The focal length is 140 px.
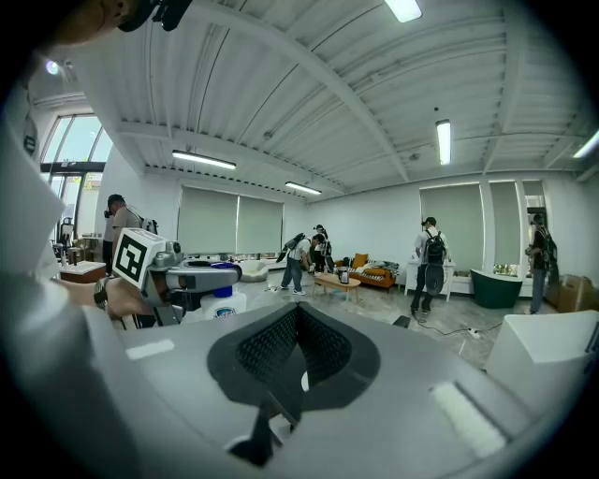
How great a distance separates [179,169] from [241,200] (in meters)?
2.166

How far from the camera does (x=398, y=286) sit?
118.49 inches

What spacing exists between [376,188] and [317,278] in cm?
319.3

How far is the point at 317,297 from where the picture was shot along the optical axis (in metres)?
2.879

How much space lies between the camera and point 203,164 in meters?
2.939

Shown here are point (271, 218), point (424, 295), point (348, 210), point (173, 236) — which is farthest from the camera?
point (271, 218)

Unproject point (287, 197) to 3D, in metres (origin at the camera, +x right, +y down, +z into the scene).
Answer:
(-0.462, -1.419, 5.452)

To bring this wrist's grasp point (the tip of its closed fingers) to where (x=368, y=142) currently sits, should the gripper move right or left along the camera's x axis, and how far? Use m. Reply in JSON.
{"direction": "right", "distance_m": 1.241}

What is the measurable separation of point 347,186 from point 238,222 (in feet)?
12.442

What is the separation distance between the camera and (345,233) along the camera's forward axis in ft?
15.088

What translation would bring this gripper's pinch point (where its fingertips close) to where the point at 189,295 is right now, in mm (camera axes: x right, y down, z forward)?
(-167, 45, 74)

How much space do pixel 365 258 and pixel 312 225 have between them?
2.529 meters

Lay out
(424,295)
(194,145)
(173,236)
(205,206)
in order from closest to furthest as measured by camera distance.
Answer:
1. (194,145)
2. (424,295)
3. (173,236)
4. (205,206)

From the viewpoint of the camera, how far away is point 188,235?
349.2 cm

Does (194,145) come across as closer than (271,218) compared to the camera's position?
Yes

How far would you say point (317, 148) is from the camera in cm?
245.9

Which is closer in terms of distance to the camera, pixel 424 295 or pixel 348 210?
pixel 424 295

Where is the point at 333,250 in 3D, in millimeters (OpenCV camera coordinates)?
(1211, 586, 4904)

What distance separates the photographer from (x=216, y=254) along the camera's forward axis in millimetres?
4029

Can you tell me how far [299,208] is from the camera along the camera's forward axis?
5.795m

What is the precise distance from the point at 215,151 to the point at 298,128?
1.494 m

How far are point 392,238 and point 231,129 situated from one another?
4.416 m

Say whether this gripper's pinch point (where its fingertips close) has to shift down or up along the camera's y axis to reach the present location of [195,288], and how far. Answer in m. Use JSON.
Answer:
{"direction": "down", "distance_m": 0.025}

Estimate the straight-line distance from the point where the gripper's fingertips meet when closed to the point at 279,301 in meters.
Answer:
2.846

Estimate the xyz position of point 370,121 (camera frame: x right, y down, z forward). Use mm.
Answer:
(920, -1470, 1435)

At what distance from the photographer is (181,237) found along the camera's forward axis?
335.5 cm

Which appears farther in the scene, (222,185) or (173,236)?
(222,185)
